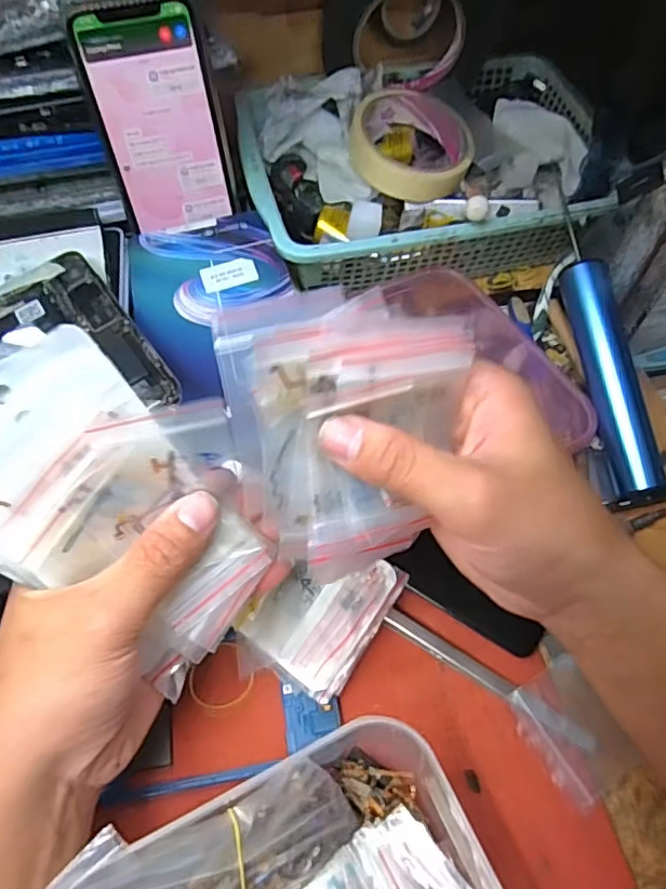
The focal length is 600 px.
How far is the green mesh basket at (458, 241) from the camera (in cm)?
47.3
